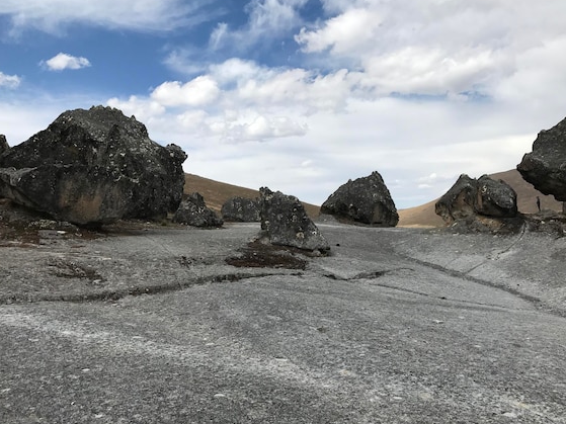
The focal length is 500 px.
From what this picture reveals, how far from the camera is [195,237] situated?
62.3ft

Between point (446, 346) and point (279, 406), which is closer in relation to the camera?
point (279, 406)

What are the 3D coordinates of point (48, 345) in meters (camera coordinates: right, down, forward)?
(-3.20, 1.82, 6.93)

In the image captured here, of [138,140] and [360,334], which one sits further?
[138,140]

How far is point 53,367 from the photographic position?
6.09 m

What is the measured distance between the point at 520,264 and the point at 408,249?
16.8 feet

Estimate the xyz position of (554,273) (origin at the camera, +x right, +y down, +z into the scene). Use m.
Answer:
(8.02, 1.83, 14.74)

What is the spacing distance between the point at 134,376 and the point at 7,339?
8.02ft

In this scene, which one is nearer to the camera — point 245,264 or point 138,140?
point 245,264

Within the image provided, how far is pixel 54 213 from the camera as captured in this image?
16.8m

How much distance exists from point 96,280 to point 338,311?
5362 mm

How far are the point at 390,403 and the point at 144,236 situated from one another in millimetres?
14845

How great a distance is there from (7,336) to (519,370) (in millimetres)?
7069

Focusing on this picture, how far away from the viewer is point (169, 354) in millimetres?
6858

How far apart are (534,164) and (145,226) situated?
1659 cm

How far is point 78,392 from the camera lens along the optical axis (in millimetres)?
5403

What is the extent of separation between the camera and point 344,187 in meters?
33.1

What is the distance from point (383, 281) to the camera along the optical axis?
47.0 ft

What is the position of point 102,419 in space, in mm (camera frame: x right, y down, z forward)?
(-1695, 1953, 4782)

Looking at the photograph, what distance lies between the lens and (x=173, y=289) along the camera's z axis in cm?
1122

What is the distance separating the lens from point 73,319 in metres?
8.40

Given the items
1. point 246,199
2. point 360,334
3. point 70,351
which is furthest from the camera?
point 246,199

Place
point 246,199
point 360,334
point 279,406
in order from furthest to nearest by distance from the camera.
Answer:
1. point 246,199
2. point 360,334
3. point 279,406
